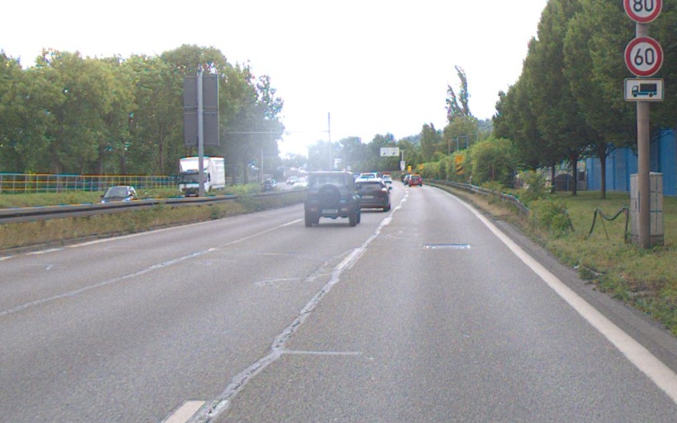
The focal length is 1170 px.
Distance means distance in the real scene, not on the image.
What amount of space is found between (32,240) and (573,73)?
33.3 meters

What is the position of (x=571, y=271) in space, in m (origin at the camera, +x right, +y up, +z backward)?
(3.99, -0.99, -19.71)

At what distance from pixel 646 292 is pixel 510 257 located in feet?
25.8

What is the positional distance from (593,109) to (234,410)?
49.1 m

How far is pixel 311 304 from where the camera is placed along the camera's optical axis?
14.5m

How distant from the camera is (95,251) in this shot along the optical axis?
25.7 m

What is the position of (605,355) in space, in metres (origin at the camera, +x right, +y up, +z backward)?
(2.36, -1.22, -10.20)

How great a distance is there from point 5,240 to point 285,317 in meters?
14.3

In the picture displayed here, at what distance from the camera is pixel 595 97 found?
2081 inches

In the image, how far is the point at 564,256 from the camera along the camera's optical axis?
22.9 meters

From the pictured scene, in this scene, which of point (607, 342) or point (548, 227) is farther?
point (548, 227)

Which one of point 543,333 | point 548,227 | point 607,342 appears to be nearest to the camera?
point 607,342

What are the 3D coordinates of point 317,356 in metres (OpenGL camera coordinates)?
(-0.18, -1.22, -10.33)

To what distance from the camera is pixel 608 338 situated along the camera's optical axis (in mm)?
11392

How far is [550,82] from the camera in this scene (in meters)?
65.0

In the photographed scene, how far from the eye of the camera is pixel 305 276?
18880 millimetres

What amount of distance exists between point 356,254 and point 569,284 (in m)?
7.94

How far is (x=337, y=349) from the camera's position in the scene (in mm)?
10943

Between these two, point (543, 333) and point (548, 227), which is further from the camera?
point (548, 227)

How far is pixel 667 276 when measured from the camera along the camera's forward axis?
16.9m

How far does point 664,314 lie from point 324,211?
23.6 meters

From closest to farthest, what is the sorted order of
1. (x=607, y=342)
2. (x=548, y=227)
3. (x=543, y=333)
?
(x=607, y=342)
(x=543, y=333)
(x=548, y=227)
